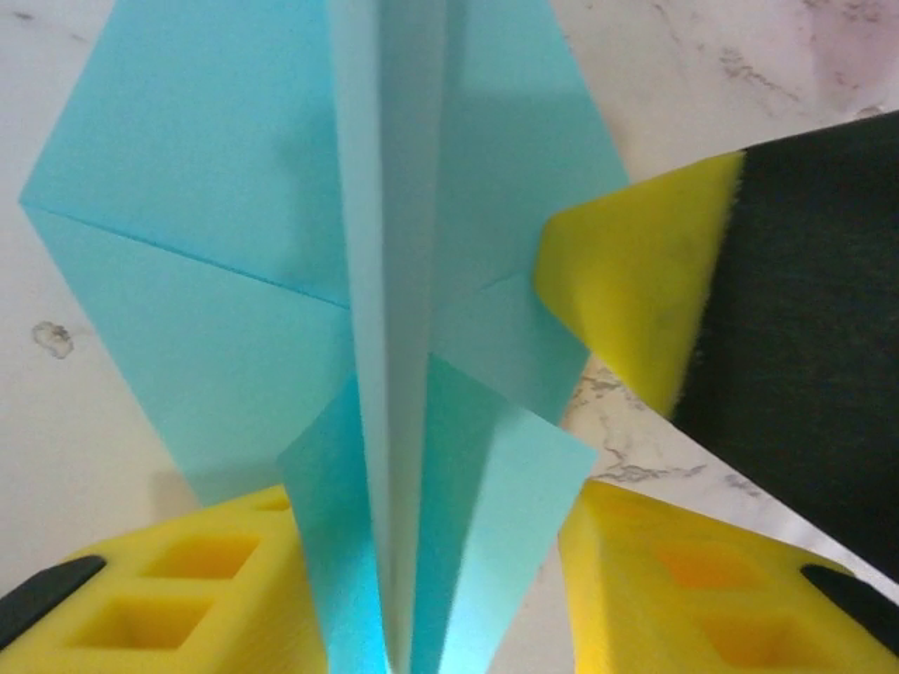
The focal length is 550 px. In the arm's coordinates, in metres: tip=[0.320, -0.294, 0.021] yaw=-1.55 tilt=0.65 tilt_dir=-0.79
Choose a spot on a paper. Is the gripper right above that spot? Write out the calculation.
Paper: at (252, 211)
Spot straight below the gripper: (453, 505)
Offset right in the image ≈ -0.031 m
Offset up in the image ≈ 0.049 m
Image right, in the arm's axes = (cos(yaw), sin(yaw)) = (cos(-1.55), sin(-1.55)) = (0.021, -1.000)
Image up, in the arm's axes = (-sin(yaw), cos(yaw)) = (1.000, 0.021)
Move = offset right * image right + offset up * image up = -0.031 * (0.021, -1.000) + 0.049 * (1.000, 0.021) = (0.048, 0.032) m
Target = tip + move = (0.320, -0.294) + (0.048, 0.032) = (0.368, -0.262) m
Distance to move = sqrt(0.048^2 + 0.032^2) = 0.058 m
Lined up (within 0.02 m)? 0.058 >= 0.02, so no
